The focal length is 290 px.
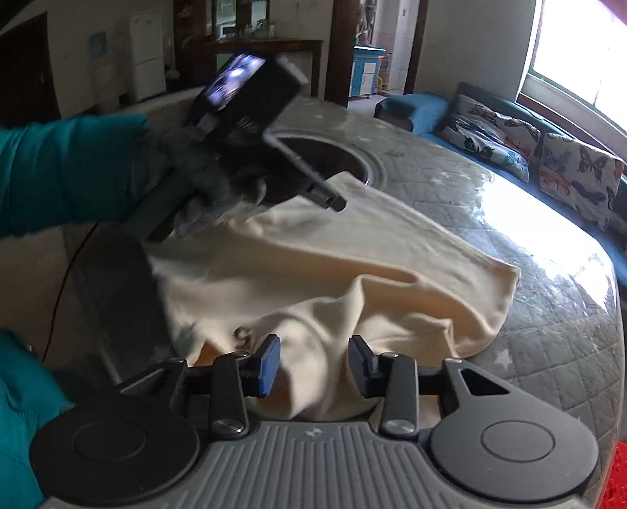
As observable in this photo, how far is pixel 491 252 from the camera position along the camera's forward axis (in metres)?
0.328

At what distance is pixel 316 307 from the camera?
19.2 cm

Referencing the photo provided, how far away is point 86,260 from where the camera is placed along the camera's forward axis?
27.0cm

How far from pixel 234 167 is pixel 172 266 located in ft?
0.377

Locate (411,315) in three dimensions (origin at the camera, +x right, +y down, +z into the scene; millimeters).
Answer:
(81, 37, 229)

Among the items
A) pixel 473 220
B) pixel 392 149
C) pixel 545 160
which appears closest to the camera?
pixel 473 220

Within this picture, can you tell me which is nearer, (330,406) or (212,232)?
(330,406)

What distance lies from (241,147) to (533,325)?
34.1 centimetres

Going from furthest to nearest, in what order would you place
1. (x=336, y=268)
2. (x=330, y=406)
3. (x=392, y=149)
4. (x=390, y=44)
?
(x=390, y=44)
(x=392, y=149)
(x=336, y=268)
(x=330, y=406)

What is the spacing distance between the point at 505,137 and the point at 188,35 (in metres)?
4.184

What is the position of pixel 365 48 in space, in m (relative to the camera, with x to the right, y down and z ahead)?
(0.557, -2.416, 2.452)

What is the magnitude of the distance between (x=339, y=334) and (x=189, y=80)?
4.633 m

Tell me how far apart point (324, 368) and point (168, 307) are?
0.466 feet

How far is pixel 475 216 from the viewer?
378 mm

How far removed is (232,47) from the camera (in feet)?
5.858

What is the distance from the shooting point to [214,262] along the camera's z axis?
263 mm

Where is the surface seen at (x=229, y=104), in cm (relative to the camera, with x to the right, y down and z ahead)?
(-6.2, -12.1, 18.1)

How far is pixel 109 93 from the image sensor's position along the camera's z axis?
9.421 feet

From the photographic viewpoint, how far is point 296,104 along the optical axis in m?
0.667

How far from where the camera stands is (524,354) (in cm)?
22.8

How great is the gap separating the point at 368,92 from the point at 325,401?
3884 mm

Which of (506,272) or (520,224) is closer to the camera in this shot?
(506,272)

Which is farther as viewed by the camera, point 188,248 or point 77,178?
point 188,248
